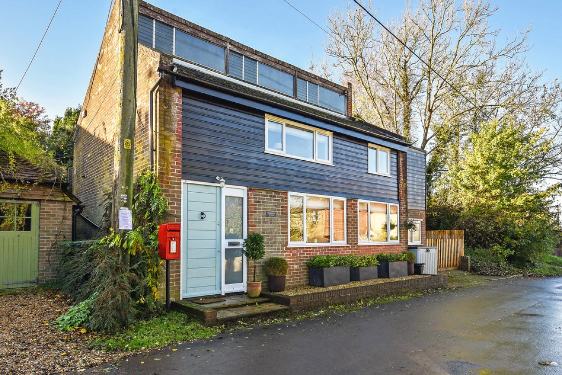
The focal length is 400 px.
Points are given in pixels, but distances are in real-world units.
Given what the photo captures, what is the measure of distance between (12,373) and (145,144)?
507cm

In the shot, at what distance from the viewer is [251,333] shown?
6879mm

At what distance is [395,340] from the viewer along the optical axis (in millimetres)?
6582

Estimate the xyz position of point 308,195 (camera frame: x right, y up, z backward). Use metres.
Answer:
(0.79, -0.24, -11.54)

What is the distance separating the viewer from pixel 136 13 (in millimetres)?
6977

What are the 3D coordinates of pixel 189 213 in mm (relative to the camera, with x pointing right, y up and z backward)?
(-1980, -572, -8672)

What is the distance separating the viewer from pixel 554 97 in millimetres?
23562

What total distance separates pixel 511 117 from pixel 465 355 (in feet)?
68.7

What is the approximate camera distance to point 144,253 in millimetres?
7480

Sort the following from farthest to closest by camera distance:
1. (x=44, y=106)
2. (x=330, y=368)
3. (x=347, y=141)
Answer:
(x=44, y=106) > (x=347, y=141) > (x=330, y=368)

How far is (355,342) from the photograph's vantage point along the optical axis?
21.2ft

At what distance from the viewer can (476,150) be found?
2066 centimetres

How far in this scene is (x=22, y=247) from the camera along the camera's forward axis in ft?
31.5

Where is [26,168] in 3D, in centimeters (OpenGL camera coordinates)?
(-645, 49, -1016)

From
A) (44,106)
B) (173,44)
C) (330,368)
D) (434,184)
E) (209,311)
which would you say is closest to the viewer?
(330,368)

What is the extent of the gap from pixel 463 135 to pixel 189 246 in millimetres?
21994

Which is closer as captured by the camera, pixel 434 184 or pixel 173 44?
pixel 173 44

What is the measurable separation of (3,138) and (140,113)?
3.08m

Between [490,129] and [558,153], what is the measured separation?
20.9 feet

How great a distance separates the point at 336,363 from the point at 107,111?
906 cm

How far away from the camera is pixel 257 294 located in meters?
9.03

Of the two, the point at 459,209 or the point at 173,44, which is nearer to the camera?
the point at 173,44
